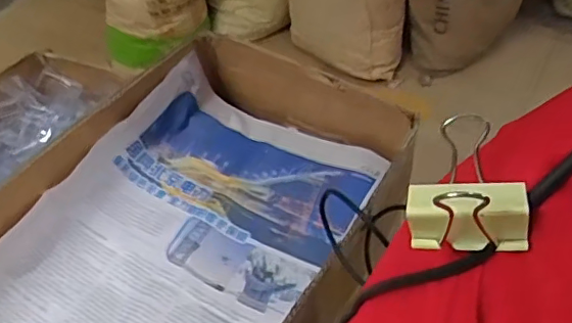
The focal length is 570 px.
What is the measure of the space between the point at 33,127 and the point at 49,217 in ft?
1.35

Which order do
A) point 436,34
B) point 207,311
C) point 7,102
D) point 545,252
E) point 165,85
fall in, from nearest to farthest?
point 545,252
point 207,311
point 165,85
point 7,102
point 436,34

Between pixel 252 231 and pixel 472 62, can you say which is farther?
pixel 472 62

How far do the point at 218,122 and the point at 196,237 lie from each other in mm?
200

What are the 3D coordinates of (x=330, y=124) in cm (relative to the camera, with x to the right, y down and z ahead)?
(6.1, -5.1, 78.9)

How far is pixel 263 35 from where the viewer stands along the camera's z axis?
80.99 inches

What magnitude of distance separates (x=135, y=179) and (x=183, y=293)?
19.1 cm

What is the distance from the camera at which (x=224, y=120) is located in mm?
838

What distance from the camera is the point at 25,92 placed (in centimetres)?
112.1

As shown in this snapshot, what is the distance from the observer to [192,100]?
81.4 centimetres

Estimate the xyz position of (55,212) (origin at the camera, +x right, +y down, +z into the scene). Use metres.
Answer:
(-0.293, 0.064, 0.728)

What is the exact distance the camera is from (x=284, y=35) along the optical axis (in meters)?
2.09

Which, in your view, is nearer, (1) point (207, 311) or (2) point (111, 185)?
(1) point (207, 311)

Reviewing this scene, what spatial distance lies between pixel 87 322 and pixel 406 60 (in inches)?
56.95

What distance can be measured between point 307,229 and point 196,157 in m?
0.20

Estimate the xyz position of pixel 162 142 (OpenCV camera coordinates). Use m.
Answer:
(-0.171, -0.026, 0.797)

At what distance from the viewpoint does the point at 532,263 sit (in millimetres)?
202

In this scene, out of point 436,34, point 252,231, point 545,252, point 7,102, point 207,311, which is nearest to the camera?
point 545,252

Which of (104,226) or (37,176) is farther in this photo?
(104,226)

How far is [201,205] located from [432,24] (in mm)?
1313

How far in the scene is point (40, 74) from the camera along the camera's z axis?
1.22m

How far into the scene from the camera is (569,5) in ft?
6.48

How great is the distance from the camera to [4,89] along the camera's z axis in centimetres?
110.4
